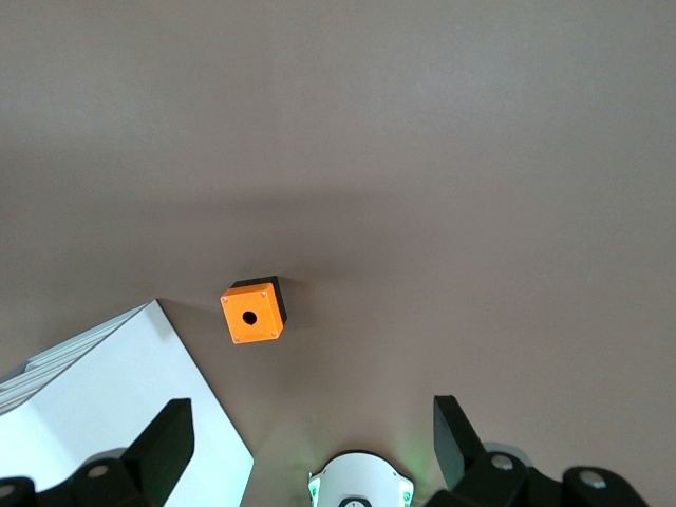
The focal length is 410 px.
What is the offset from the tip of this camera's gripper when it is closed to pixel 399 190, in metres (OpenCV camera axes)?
(0.095, -0.151, 0.417)

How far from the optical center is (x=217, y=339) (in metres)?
0.683

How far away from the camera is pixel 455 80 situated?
1.743ft

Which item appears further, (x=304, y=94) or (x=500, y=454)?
(x=304, y=94)

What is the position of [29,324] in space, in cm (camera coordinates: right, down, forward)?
(-54.9, 12.3, 71.3)

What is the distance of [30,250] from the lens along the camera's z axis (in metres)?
0.669

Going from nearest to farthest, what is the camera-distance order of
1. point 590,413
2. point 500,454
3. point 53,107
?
point 500,454 → point 53,107 → point 590,413

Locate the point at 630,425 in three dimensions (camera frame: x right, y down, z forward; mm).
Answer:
(467, 274, 654)

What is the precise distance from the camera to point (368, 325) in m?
0.649

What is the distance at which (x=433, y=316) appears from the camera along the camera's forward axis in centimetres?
63.3

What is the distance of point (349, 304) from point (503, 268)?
0.777 ft

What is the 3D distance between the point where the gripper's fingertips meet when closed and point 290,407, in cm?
58.9

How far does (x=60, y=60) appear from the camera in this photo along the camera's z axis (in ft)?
1.884

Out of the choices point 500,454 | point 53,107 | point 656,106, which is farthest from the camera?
point 53,107

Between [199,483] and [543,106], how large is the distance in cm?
70.7

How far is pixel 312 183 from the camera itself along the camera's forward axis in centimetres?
59.1

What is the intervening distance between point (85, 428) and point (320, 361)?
338mm

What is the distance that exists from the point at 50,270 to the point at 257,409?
1.379ft

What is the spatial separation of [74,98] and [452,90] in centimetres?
53.7

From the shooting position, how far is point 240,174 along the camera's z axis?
23.52 inches

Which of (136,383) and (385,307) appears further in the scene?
(385,307)

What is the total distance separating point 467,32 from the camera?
0.513m

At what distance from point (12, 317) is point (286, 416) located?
0.514 m

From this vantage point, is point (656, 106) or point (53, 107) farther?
point (53, 107)

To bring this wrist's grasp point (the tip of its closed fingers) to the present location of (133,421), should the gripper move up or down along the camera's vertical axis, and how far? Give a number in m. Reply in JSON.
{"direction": "down", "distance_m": 0.154}

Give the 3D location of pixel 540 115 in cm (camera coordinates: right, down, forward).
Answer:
(26.2, -18.3, 53.3)

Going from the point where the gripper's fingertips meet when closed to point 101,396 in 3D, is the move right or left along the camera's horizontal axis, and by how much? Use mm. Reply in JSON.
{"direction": "left", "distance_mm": 278}
